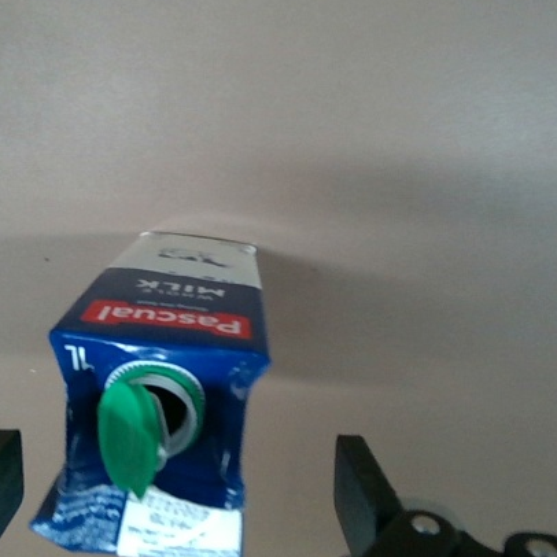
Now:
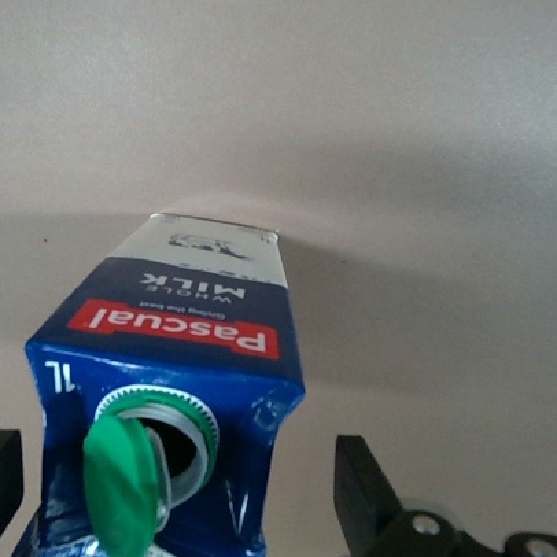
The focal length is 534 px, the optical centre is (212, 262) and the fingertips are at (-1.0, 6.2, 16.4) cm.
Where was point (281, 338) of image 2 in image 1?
[253, 324]
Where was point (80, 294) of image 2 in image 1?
[88, 296]
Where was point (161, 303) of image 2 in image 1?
[154, 301]
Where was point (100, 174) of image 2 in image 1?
[95, 199]
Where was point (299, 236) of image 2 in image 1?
[276, 248]
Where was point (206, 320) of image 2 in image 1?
[192, 312]
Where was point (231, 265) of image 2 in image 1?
[212, 272]
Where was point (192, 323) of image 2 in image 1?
[181, 314]
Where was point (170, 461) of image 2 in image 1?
[166, 418]
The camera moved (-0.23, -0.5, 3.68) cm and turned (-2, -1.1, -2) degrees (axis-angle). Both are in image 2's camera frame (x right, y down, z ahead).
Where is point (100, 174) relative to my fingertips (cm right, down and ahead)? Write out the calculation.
Match in image 1: (95, 199)
Lens distortion: small
Corrected for the turn = (95, 199) rotated by (2, 1.1, 2) degrees = (108, 176)
Disparity in x = 108 − 100 = 8 px, too small to triangulate
Depth by eye ≈ 31.0 cm
Right of the camera = (x − centre x) × depth ÷ focal length = (100 − 212) × 31.0 ÷ 534 = -6.5 cm
Down from the camera = (y − centre y) × depth ÷ focal length = (174 − 262) × 31.0 ÷ 534 = -5.1 cm
Offset = (right, down, depth) − fingertips = (-6.5, -5.1, 31.0) − (-1.0, 6.2, 16.4) = (-5.5, -11.3, 14.6) cm
Between the fingers? no
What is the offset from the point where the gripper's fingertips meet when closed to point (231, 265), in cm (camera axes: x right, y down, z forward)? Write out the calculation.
Match in image 1: (212, 272)
Lens distortion: small, but there's too little parallax to triangulate reliably
Depth by eye ≈ 22.2 cm
Right of the camera = (x − centre x) × depth ÷ focal length = (231 − 212) × 22.2 ÷ 534 = 0.8 cm
Down from the camera = (y − centre y) × depth ÷ focal length = (265 − 262) × 22.2 ÷ 534 = 0.1 cm
Offset = (right, down, depth) − fingertips = (0.8, 0.1, 22.2) − (-1.0, 6.2, 16.4) = (1.8, -6.1, 5.8) cm
Between the fingers? no
